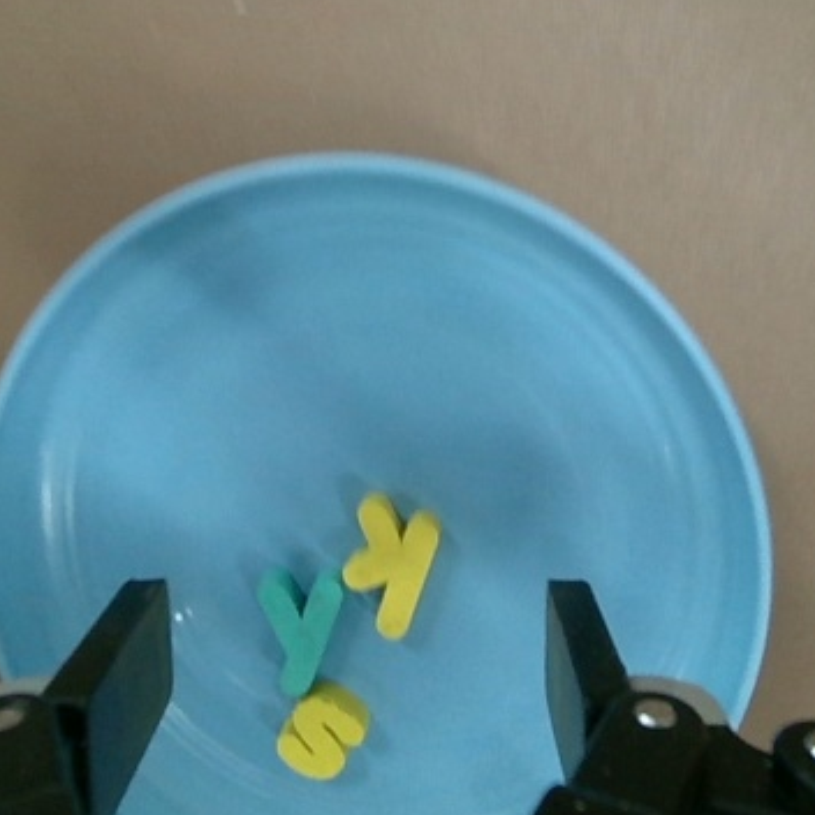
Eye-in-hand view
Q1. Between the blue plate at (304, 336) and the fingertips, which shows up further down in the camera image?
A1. the fingertips

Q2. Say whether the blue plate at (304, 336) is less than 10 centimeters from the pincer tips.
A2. yes

